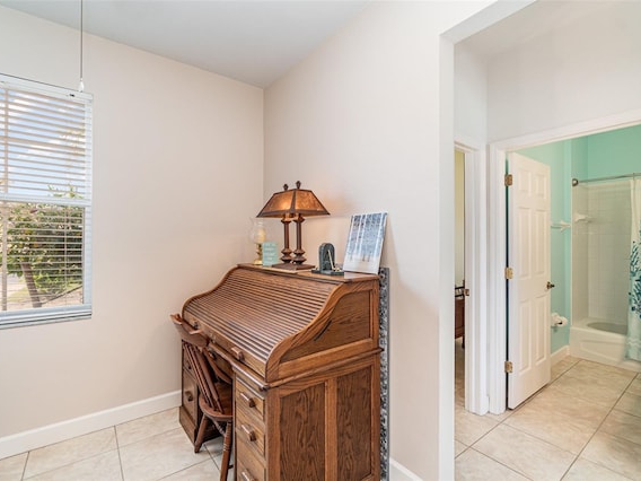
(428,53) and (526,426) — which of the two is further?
(526,426)

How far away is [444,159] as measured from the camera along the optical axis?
1.51m

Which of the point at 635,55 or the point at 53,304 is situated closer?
the point at 635,55

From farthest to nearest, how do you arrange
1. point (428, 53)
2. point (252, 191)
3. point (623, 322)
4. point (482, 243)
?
point (623, 322), point (252, 191), point (482, 243), point (428, 53)

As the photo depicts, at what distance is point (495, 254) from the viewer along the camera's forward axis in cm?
239

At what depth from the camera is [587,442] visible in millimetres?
2017

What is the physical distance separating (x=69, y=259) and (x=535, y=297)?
3.56 meters

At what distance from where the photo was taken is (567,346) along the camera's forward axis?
11.6ft

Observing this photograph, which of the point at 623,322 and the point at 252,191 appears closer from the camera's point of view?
the point at 252,191

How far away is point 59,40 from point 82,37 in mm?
136

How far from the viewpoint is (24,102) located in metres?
2.05

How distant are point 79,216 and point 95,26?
4.11 ft

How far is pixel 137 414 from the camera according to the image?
2350 millimetres

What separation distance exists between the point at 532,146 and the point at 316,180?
1.57 metres

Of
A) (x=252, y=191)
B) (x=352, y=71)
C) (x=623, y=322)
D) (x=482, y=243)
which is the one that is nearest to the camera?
(x=352, y=71)

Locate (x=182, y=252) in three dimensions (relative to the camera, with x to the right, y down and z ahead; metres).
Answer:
(-1.09, 0.09, 2.55)

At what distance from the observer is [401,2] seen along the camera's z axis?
66.4 inches

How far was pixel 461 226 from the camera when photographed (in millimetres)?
4068

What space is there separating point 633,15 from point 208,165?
2.94 m

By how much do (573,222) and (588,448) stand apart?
2558 millimetres

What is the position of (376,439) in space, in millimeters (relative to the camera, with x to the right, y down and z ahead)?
(290, 1026, 1636)

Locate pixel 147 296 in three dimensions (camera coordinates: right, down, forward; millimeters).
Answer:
(-1294, 418, 2412)

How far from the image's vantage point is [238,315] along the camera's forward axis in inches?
71.6
